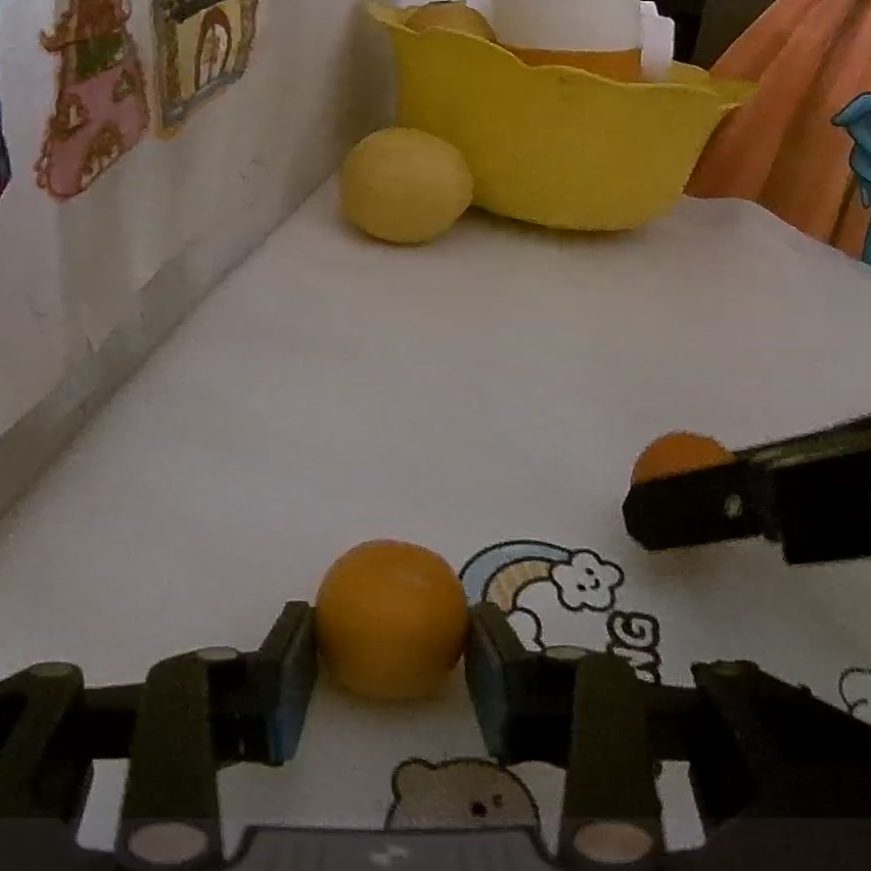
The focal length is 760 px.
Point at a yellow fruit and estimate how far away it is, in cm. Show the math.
Location: (403, 184)
Edges: (340, 186), (472, 186)
Apparent size = 472 − 340 = 132 px
Actual size ≈ 6.1 cm
Depth = focal length × actual size / apparent size = 760 × 6.1 / 132 = 35.1 cm
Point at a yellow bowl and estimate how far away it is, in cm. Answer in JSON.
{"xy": [562, 147], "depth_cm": 33.2}
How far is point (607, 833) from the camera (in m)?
0.061
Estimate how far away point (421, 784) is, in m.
0.146
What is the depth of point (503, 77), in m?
0.312
